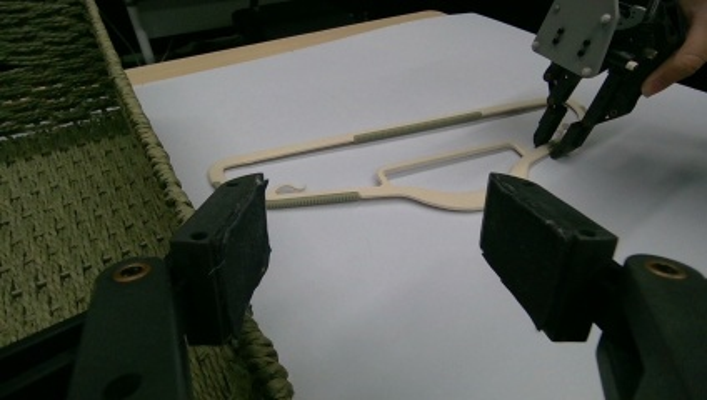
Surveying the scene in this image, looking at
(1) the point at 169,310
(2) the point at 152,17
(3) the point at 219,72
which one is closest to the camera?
(1) the point at 169,310

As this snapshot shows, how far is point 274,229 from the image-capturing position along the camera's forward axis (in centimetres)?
27.2

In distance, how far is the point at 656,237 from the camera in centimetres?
28.8

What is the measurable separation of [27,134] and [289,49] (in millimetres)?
344

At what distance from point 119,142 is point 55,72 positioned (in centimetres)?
7.7

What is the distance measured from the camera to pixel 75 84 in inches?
12.93

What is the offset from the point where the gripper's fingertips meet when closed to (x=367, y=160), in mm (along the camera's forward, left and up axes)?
(231, -8, 32)

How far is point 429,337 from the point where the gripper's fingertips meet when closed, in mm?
145

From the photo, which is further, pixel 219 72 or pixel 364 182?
pixel 219 72

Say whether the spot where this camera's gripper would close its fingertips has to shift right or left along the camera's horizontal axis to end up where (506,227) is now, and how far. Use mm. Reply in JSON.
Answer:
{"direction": "right", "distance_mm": 35}

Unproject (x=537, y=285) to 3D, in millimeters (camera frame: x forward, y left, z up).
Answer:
(81, -42, -19)

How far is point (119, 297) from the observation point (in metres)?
0.06

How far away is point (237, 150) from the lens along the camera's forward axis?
34.1 centimetres

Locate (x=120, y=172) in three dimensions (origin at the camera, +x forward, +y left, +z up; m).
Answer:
(0.302, 0.196, 0.023)

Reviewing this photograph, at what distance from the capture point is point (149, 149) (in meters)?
0.14

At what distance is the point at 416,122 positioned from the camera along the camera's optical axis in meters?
0.39

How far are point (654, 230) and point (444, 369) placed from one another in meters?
0.23

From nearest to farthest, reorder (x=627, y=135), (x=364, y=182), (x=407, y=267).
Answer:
(x=407, y=267), (x=364, y=182), (x=627, y=135)

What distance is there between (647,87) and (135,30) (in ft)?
5.67

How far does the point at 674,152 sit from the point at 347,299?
390 millimetres

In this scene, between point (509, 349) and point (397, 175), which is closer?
point (509, 349)

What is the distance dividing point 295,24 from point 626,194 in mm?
1135

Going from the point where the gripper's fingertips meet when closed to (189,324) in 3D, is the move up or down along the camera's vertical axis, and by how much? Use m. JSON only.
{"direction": "down", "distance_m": 0.030}

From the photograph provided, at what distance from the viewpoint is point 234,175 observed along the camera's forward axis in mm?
313

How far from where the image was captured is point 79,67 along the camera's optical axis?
322mm

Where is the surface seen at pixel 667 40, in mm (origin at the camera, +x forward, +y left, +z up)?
(261, -228, 116)

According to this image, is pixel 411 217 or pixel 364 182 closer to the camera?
pixel 411 217
